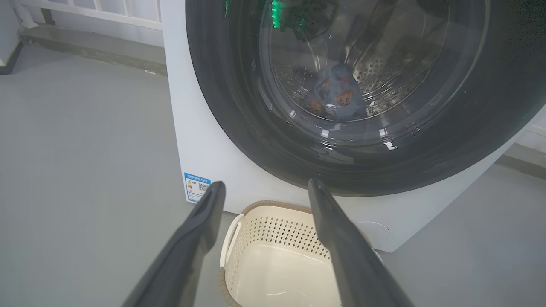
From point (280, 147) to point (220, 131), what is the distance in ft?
0.40

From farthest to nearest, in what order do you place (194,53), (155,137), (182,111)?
(155,137), (182,111), (194,53)

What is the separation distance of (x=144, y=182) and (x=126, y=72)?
2.315ft

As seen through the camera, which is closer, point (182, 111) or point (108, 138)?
point (182, 111)

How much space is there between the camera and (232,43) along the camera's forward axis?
289 millimetres

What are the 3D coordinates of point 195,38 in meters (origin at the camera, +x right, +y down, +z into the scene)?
(-0.103, -0.146, 0.275)

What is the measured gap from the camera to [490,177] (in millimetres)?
944

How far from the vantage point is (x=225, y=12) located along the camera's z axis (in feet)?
0.87

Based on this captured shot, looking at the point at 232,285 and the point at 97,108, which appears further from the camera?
the point at 97,108

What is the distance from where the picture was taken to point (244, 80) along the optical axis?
31.7cm

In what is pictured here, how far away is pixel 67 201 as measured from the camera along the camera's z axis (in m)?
0.51

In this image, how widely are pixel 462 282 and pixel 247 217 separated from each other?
0.59 m

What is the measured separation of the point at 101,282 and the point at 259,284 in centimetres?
32.4

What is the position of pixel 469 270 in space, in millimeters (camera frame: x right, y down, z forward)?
(549, 341, 554)

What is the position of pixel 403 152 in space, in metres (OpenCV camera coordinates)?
(0.216, 0.007, 0.344)

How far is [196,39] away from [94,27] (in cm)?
121.4

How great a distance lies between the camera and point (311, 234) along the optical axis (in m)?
0.50

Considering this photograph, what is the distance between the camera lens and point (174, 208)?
0.56 m

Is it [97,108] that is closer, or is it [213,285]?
[213,285]

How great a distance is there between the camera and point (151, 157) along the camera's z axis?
678mm

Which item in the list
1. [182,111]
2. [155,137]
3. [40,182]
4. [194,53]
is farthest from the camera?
[155,137]

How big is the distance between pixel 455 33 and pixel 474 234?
28.46 inches

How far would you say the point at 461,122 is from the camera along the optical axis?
0.948ft
